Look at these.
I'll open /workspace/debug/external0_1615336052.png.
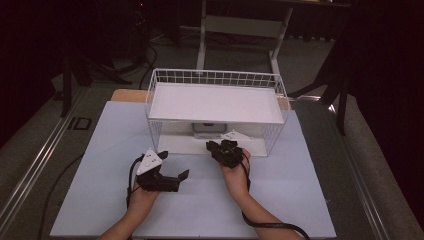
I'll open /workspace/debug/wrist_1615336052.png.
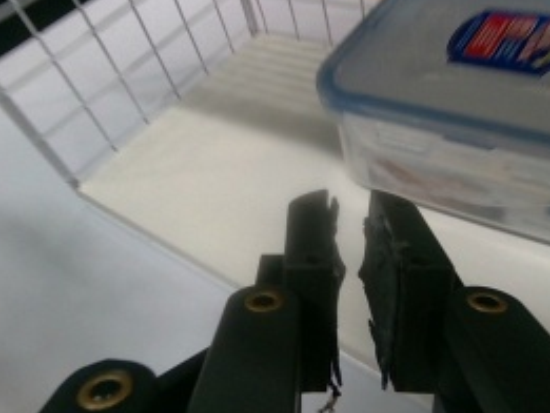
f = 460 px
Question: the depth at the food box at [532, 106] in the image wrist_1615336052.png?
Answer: ~130 mm

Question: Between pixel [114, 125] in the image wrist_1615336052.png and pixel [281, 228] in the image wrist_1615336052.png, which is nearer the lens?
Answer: pixel [281, 228] in the image wrist_1615336052.png

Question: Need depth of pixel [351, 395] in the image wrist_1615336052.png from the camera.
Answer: ~152 mm

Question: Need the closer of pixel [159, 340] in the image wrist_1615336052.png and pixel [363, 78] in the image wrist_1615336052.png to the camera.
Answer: pixel [363, 78] in the image wrist_1615336052.png

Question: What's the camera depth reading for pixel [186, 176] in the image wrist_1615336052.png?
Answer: ~228 mm

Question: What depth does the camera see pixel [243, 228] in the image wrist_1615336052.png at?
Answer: ~196 mm

